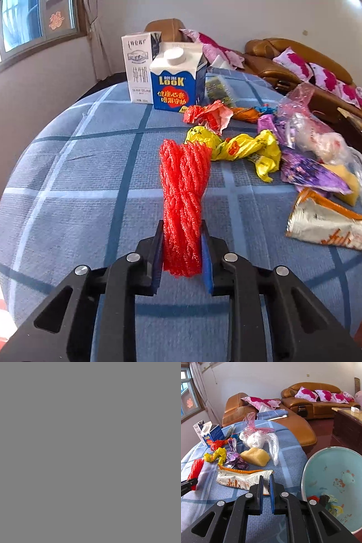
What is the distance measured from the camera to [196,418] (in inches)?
56.12

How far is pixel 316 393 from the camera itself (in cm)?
175.7

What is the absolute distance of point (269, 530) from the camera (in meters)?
0.097

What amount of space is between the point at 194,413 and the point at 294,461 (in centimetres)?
227.6

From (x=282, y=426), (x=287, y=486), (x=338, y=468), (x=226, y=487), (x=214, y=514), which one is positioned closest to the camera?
(x=214, y=514)

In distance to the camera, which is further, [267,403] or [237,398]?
[267,403]

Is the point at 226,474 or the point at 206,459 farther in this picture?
the point at 206,459

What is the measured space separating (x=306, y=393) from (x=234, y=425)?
195.1 centimetres

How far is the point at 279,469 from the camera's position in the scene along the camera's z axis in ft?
0.588

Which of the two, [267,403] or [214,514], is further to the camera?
[267,403]

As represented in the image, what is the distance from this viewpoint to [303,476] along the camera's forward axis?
0.170 metres

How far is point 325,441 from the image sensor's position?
1.171 m

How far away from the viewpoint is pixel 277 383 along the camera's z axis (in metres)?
1.945

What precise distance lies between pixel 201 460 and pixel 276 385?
255.3 cm

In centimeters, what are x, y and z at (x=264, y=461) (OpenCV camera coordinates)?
(-1.4, 1.9, 19.4)

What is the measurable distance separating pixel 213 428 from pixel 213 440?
0.050 metres

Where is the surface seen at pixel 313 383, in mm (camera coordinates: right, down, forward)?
(1186, -1865, 1746)

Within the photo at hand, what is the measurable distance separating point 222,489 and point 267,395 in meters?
2.542

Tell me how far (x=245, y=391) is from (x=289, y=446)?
2.481 metres

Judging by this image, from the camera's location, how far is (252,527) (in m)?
0.099

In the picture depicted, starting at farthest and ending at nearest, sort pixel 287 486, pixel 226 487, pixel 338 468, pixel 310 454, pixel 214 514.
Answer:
pixel 310 454
pixel 338 468
pixel 226 487
pixel 287 486
pixel 214 514

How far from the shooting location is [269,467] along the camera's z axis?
0.188 meters

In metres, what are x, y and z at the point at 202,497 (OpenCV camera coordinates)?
(-0.165, 0.111, 0.156)
